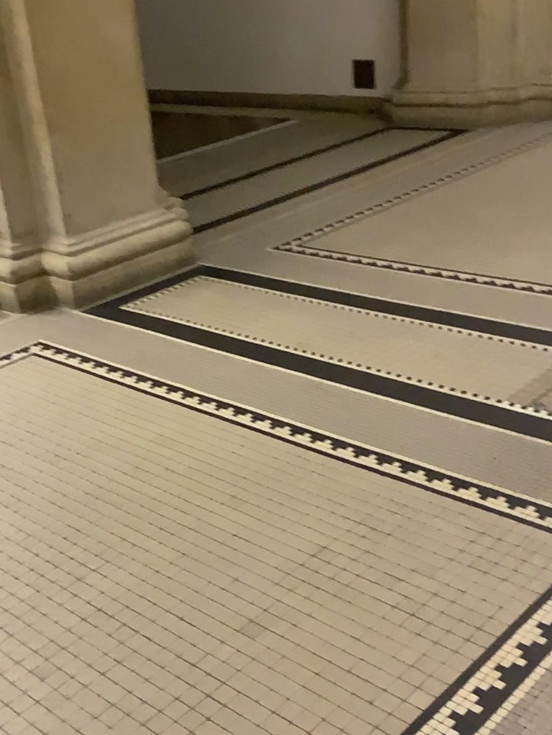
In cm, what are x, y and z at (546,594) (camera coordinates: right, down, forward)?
(57, 48, 210)

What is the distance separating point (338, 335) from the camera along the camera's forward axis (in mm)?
3576

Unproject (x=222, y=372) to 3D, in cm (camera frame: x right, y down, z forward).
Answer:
(-18, 2, 335)

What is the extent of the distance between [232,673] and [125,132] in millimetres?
2795

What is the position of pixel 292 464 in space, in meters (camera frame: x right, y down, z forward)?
(0.04, 0.27, 2.71)

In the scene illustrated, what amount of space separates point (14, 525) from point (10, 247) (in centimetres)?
191

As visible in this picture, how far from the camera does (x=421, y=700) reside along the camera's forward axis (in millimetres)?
1853

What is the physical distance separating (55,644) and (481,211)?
10.9 ft

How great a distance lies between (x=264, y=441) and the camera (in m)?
2.86

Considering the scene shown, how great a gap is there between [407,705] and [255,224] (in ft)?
10.9

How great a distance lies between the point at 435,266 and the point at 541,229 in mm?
620

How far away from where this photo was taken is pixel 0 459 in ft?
9.46

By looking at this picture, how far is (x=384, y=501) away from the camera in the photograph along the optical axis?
250 centimetres

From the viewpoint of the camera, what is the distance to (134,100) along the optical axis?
4.17m

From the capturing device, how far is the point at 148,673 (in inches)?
77.6

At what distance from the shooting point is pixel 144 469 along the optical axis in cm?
276

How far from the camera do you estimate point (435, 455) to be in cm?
271

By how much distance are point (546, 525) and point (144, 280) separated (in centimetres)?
241
